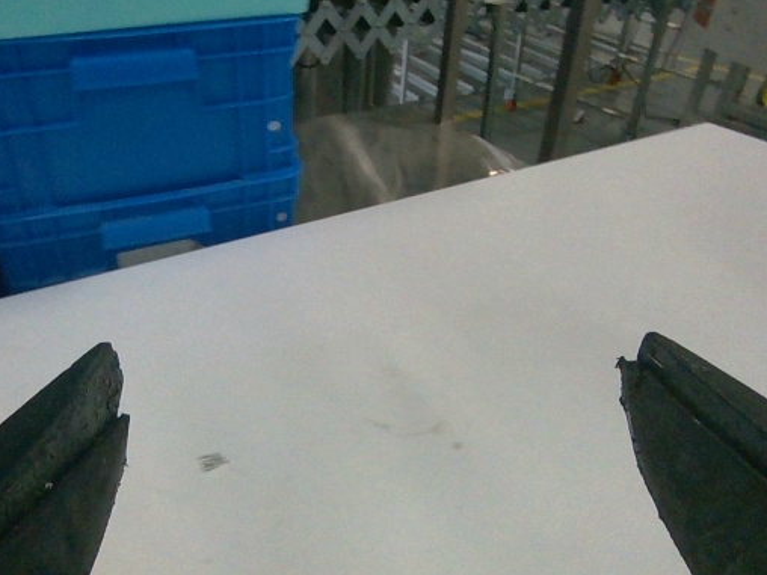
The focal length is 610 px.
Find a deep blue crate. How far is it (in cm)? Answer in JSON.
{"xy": [88, 116], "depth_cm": 53.7}
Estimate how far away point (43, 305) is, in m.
0.523
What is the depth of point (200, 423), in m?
0.413
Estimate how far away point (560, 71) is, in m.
1.214
